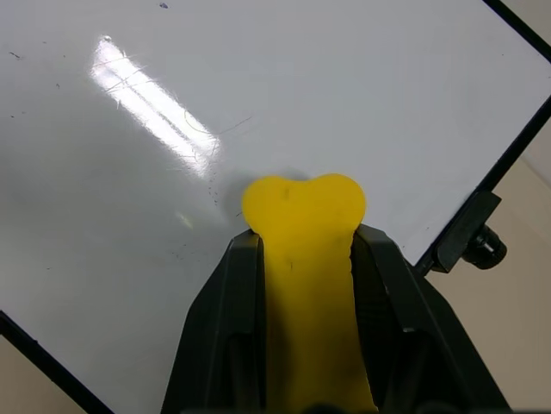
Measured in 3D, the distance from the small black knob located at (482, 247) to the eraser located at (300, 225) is 7 cm.
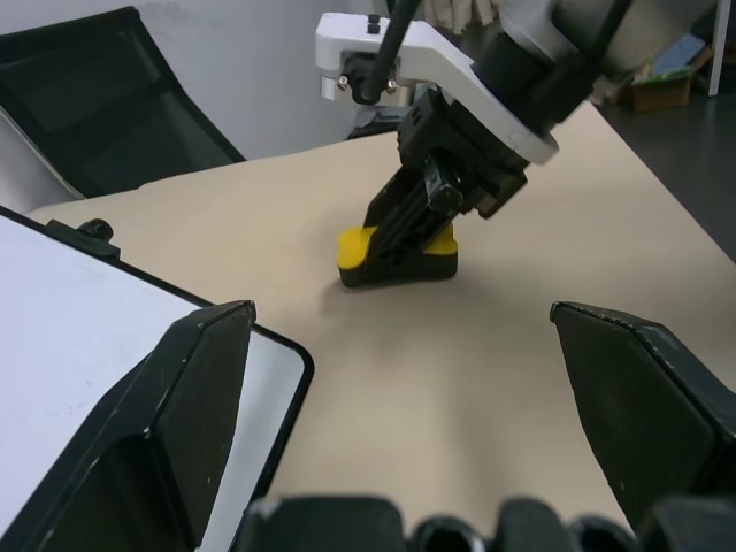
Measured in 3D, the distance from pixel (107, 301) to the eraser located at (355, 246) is 14 cm.
